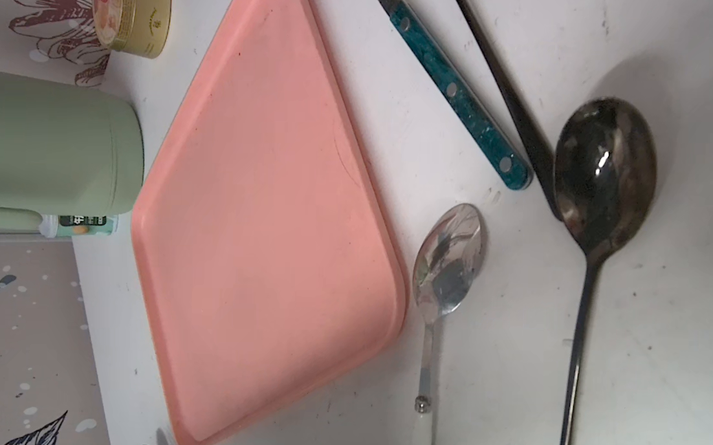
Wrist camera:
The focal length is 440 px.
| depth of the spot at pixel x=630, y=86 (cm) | 15.7 |
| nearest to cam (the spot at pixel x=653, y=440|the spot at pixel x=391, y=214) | spot at pixel x=653, y=440 |
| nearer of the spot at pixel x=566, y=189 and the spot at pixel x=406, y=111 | spot at pixel x=566, y=189 |
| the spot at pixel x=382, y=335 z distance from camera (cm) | 25.8 |
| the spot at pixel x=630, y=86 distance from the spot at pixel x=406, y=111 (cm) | 11.8 |
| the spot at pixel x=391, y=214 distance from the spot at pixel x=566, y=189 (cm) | 11.5 |
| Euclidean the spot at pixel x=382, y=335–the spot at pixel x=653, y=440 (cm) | 15.2 |
